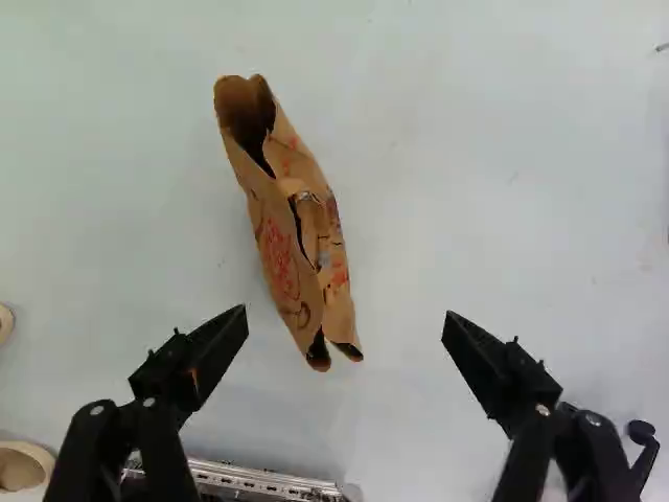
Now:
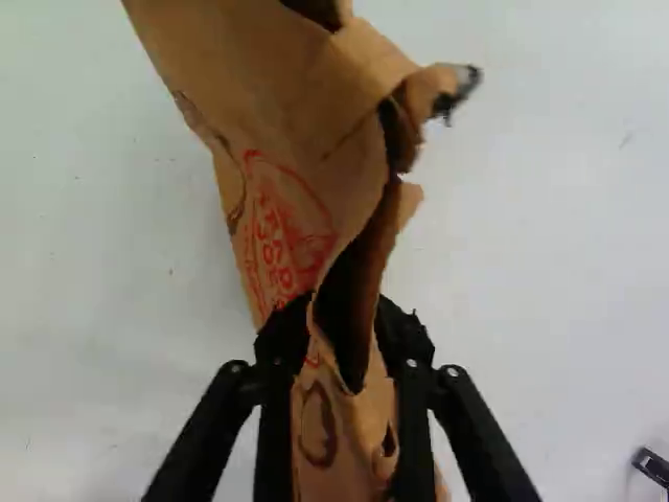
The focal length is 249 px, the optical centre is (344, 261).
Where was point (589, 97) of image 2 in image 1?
[484, 152]
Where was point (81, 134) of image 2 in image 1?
[171, 184]
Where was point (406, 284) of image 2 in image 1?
[368, 273]
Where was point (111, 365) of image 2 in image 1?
[180, 326]
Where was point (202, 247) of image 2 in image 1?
[240, 250]
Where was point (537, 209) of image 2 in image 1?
[453, 224]
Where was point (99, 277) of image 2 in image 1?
[177, 269]
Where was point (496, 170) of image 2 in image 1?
[423, 200]
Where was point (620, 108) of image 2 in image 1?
[508, 156]
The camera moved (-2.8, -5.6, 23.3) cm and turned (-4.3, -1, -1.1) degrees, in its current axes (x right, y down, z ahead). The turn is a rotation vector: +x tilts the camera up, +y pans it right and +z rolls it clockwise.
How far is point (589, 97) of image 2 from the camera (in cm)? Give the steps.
Same point in image 1: (484, 152)
Lens distortion: too large to triangulate
Estimated depth ≈ 43.2 cm
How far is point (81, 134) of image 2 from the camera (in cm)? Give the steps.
Same point in image 1: (171, 184)
Lens distortion: too large to triangulate
Estimated depth ≈ 31.9 cm
